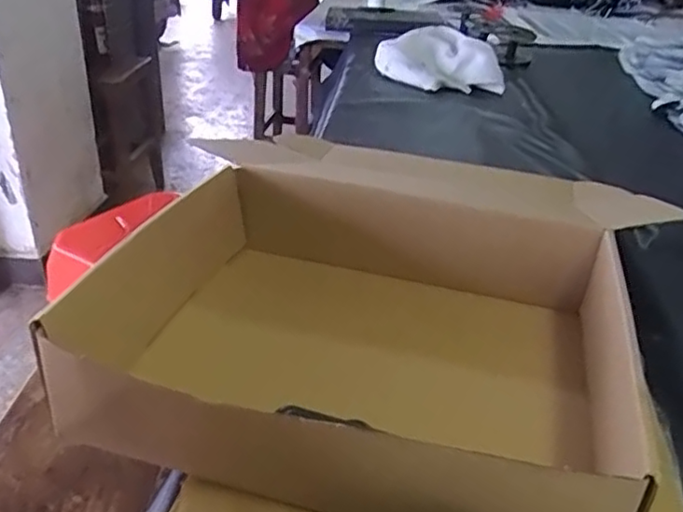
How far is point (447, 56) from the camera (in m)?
1.159
